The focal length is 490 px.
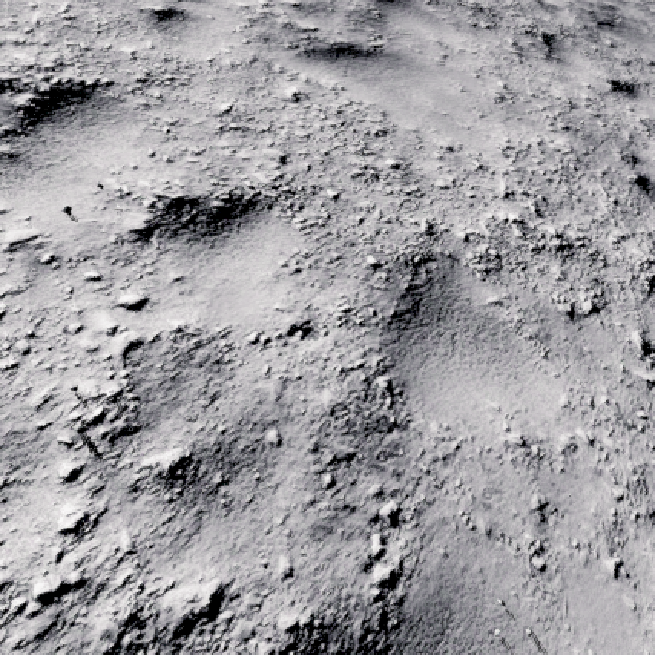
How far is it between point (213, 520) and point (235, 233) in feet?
4.36

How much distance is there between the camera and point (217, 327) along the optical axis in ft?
6.62

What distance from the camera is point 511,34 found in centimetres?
566

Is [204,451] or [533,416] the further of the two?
[533,416]

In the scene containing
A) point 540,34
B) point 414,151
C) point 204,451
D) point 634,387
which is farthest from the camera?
point 540,34

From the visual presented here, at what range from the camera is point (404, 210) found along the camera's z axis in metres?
2.91

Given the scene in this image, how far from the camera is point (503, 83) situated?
466cm

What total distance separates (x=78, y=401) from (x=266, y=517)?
29.6 inches

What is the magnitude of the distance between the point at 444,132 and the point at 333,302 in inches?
82.5

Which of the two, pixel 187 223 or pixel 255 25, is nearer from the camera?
pixel 187 223

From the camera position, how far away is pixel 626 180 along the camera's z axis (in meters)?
4.26

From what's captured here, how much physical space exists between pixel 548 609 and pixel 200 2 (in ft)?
14.3

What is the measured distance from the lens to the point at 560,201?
11.9 ft

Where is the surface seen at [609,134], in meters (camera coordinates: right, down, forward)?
(2.73, -1.88, 4.78)

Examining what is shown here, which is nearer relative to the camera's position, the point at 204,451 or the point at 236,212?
the point at 204,451

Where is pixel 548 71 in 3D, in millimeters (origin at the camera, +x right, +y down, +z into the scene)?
(2384, -2777, 5307)

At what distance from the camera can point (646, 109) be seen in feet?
18.5

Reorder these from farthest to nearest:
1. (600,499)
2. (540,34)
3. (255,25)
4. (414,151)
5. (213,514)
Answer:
(540,34)
(255,25)
(414,151)
(600,499)
(213,514)

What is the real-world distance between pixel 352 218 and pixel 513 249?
107cm

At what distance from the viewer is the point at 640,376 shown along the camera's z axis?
109 inches

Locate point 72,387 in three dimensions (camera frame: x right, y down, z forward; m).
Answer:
(-0.87, 0.20, 1.66)

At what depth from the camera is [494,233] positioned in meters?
3.09

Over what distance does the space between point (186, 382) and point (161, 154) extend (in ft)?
4.47
